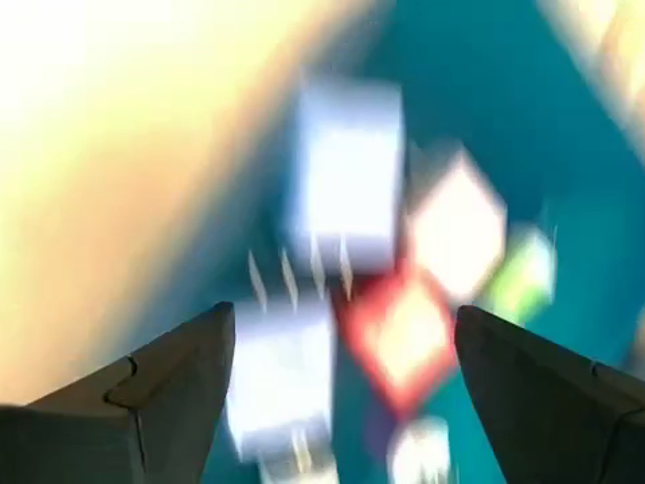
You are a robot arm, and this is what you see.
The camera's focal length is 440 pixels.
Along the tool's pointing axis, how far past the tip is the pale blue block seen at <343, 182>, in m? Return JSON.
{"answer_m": 0.067}

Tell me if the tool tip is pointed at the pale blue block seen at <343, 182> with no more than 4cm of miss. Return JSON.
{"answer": true}

